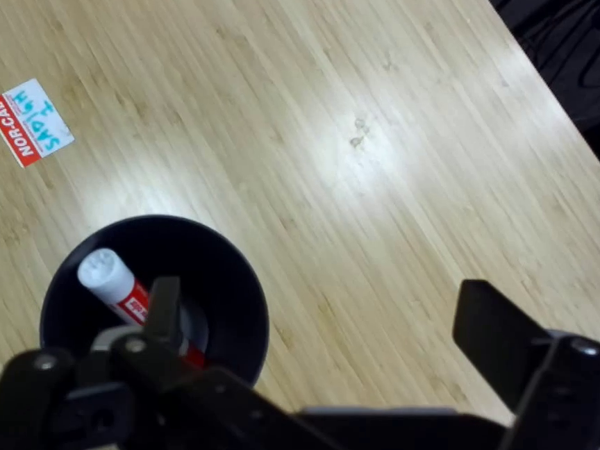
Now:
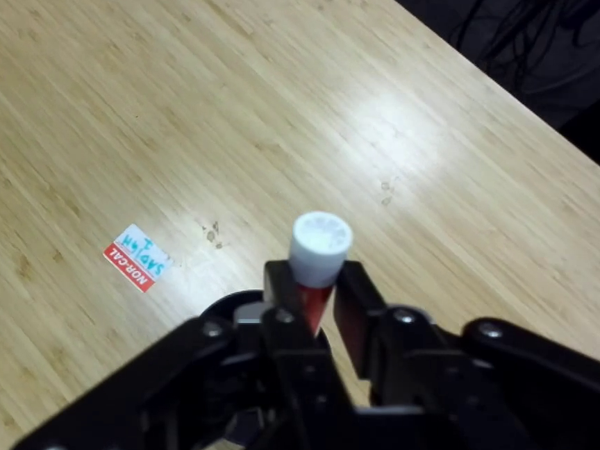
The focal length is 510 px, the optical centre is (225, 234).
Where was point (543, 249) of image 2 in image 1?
[519, 246]
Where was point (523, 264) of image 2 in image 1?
[492, 257]
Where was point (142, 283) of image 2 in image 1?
[25, 155]
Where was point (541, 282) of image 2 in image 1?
[506, 282]
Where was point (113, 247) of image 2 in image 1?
[0, 100]
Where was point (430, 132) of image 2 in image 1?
[429, 77]
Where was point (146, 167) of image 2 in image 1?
[72, 15]
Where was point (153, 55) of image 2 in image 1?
out of view
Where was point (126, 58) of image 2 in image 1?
out of view
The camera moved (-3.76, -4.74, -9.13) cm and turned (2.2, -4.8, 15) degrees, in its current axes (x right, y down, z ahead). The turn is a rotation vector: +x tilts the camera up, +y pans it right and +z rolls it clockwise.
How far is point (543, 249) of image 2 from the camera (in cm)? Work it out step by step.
Match in image 1: (519, 246)
Lens distortion: small
With the camera's turn undone = (519, 246) rotated by (-2.2, 4.8, -15) degrees = (573, 180)
Disparity in y = 180 − 249 = -69 px
Pixels from centre = 180 − 234 = -54 px
Depth = (focal length × move down − pixels from centre × move ahead) ÷ disparity = (510 × (-4.74) − (-54) × (-9.13)) ÷ (-69) = (-2417.4 − 493.02) ÷ (-69) = -2910.42 ÷ (-69) = 42.2 cm
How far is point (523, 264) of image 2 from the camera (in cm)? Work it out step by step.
Match in image 1: (492, 257)
Lens distortion: small
With the camera's turn undone = (492, 257) rotated by (-2.2, 4.8, -15) degrees = (548, 199)
Disparity in y = 199 − 264 = -65 px
Pixels from centre = 199 − 234 = -35 px
Depth = (focal length × move down − pixels from centre × move ahead) ÷ disparity = (510 × (-4.74) − (-35) × (-9.13)) ÷ (-65) = (-2417.4 − 319.55) ÷ (-65) = -2736.95 ÷ (-65) = 42.1 cm
